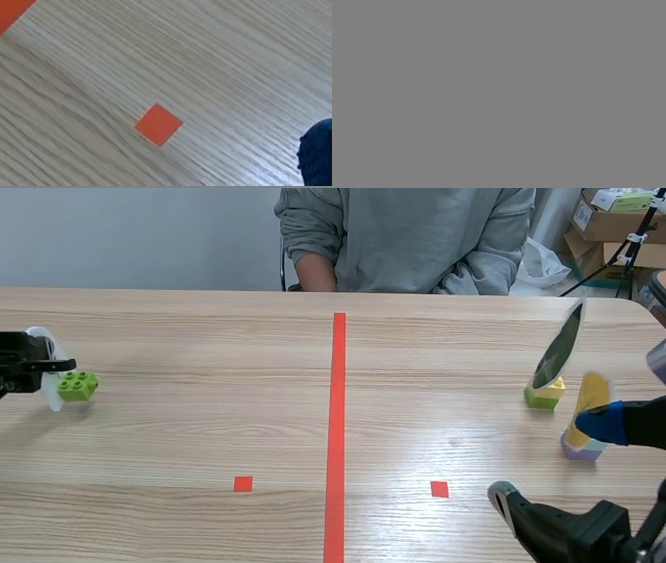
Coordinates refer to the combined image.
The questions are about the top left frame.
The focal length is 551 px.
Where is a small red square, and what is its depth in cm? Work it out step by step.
Location: (160, 126)
Endpoints: (146, 139), (169, 112)
Apparent span = √((169 − 146)² + (139 − 112)²) = 35 px
Real span ≈ 2.1 cm
Depth = focal length × real span / apparent span = 551 × 2.1 / 35 = 33.1 cm
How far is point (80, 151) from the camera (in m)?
0.307
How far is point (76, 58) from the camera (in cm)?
32.9
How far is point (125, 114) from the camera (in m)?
0.318
